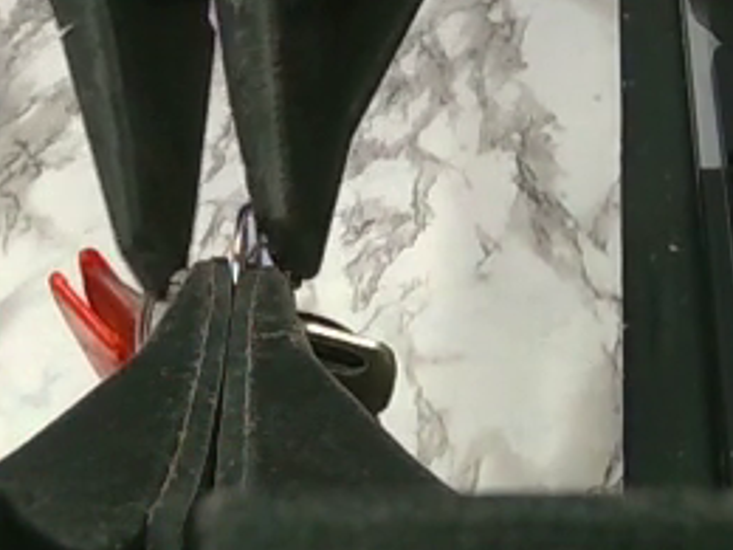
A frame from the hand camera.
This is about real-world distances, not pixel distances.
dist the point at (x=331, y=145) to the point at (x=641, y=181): 16.1 inches
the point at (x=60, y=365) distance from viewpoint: 19.6 inches
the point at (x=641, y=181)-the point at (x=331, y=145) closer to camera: the point at (x=331, y=145)
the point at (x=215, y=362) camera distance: 4.2 inches
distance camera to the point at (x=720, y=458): 17.5 inches
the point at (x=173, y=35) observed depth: 6.7 inches
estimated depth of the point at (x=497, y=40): 24.6 inches
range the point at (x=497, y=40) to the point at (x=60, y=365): 11.9 inches
